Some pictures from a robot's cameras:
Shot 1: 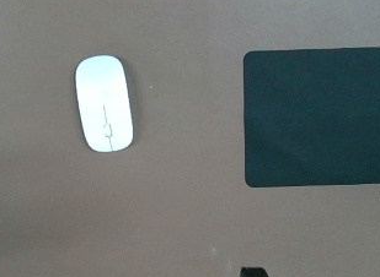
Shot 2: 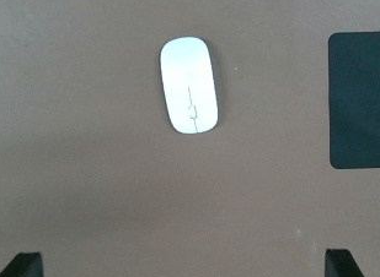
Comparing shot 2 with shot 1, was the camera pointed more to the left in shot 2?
yes

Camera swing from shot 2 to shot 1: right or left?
right

